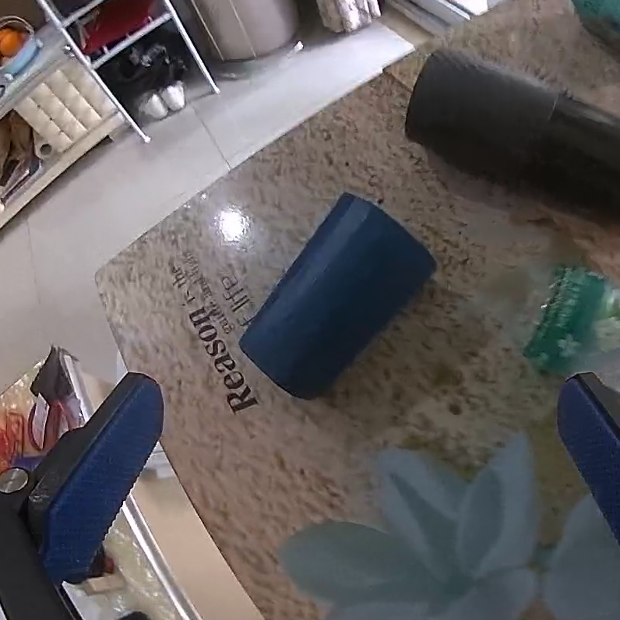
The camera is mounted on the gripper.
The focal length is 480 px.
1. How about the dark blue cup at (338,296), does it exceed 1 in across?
yep
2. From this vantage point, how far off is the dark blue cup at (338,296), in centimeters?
26.8
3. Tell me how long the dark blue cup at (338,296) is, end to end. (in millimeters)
116
